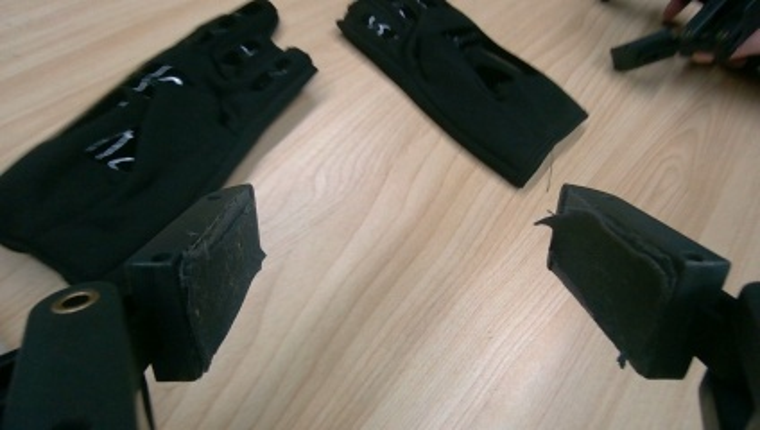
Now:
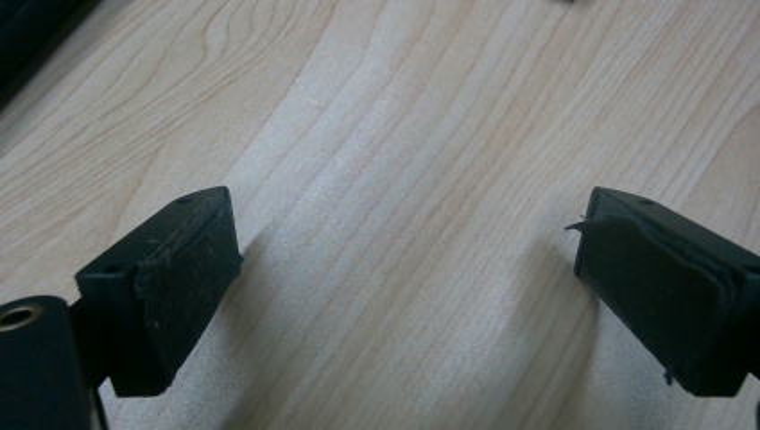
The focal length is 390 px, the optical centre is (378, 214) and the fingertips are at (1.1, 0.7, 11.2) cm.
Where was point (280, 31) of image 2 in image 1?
[357, 184]
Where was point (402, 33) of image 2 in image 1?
[424, 196]
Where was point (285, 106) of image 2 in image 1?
[359, 234]
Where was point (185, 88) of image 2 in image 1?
[303, 214]
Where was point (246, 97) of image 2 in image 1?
[338, 225]
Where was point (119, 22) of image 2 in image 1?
[264, 163]
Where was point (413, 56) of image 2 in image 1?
[429, 212]
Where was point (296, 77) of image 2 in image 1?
[365, 217]
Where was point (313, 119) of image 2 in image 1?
[374, 244]
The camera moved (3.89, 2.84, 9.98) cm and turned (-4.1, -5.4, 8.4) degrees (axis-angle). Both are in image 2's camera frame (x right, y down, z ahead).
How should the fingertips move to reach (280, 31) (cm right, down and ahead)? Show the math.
In image 1: (357, 184)
Lens distortion: small
With the camera's turn undone = (357, 184) rotated by (4.1, 5.4, -8.4) degrees = (387, 157)
Shift in y = 157 − 31 = 126 px
Pixels from centre = 157 − 214 = -57 px
Depth = (focal length × move down − pixels from centre × move ahead) / shift = (390 × 2.84 − (-57) × 9.98) / 126 = (1107.6 − (-568.86)) / 126 = 1676.46 / 126 = 13.3 cm
Right of the camera = (x − centre x) × depth / focal length = (280 − 378) × 13.3 / 390 = -3.3 cm
Down from the camera = (y − centre y) × depth / focal length = (31 − 214) × 13.3 / 390 = -6.2 cm
Offset = (right, down, depth) − fingertips = (-3.3, -6.2, 13.3) − (1.1, 0.7, 11.2) = (-4.4, -6.9, 2.1) cm
Is that point where the fingertips would close? no
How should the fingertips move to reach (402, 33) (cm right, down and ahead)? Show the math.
In image 1: (424, 196)
Lens distortion: small
With the camera's turn undone = (424, 196) rotated by (4.1, 5.4, -8.4) degrees = (457, 158)
Shift in y = 158 − 33 = 125 px
Pixels from centre = 158 − 214 = -56 px
Depth = (focal length × move down − pixels from centre × move ahead) / shift = (390 × 2.84 − (-56) × 9.98) / 125 = (1107.6 − (-558.88)) / 125 = 1666.48 / 125 = 13.3 cm
Right of the camera = (x − centre x) × depth / focal length = (402 − 378) × 13.3 / 390 = 0.8 cm
Down from the camera = (y − centre y) × depth / focal length = (33 − 214) × 13.3 / 390 = -6.2 cm
Offset = (right, down, depth) − fingertips = (0.8, -6.2, 13.3) − (1.1, 0.7, 11.2) = (-0.3, -6.9, 2.1) cm
Is that point where the fingertips would close? no
